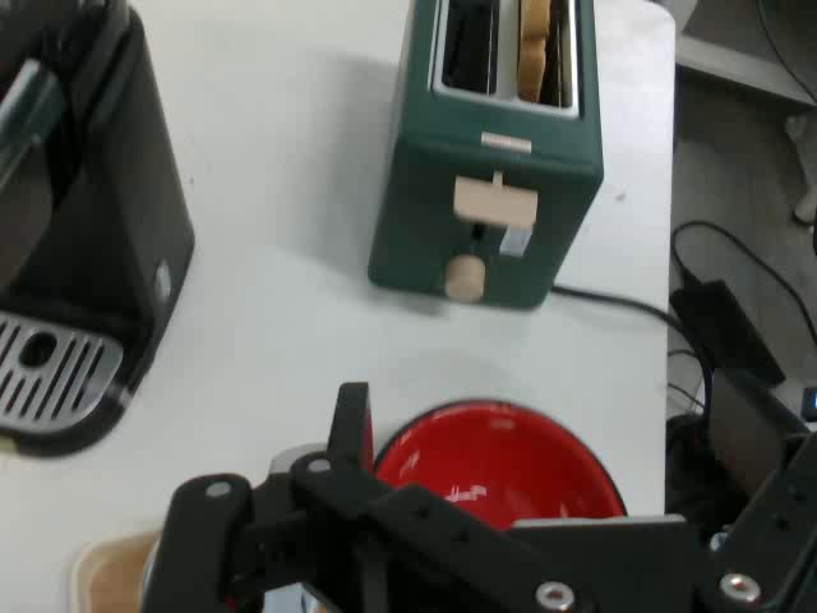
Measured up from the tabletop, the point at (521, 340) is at 0.00m.
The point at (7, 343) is 0.02m above the tabletop.
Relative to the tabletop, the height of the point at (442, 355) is 0.00m.
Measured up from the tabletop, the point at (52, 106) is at 0.22m.
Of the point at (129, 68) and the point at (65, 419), the point at (129, 68) is higher.
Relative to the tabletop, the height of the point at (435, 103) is 0.16m.
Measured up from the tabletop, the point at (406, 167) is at 0.14m.
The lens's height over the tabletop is 0.48m.
